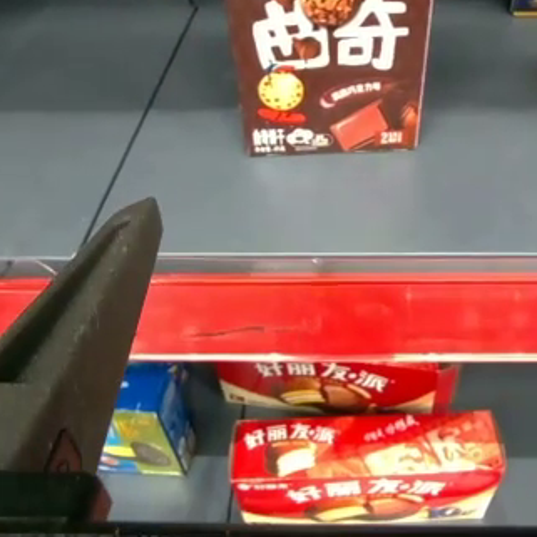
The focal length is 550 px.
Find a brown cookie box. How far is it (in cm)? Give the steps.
Location: (330, 37)
Endpoints: (231, 45), (429, 45)
Span in pixels = 429 − 231 = 198 px
Physical span ≈ 9.1 cm
Depth = focal length × physical span / span in pixels = 550 × 9.1 / 198 = 25.3 cm
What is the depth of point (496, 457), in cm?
48.8
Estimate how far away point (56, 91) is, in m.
0.35
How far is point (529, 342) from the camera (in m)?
0.24
